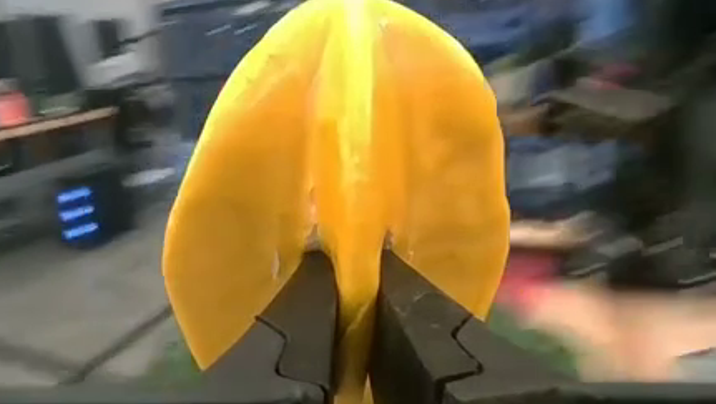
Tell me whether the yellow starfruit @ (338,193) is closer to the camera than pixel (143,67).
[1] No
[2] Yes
[2] Yes

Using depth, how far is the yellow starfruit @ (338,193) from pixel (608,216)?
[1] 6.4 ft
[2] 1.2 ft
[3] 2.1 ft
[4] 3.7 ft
[3] 2.1 ft

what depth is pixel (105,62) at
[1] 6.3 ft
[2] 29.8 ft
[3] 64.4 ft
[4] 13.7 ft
[4] 13.7 ft

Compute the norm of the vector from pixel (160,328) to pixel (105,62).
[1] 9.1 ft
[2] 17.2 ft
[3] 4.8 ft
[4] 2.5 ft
[1] 9.1 ft

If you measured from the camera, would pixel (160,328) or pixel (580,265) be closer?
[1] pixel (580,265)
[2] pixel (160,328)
[1] pixel (580,265)

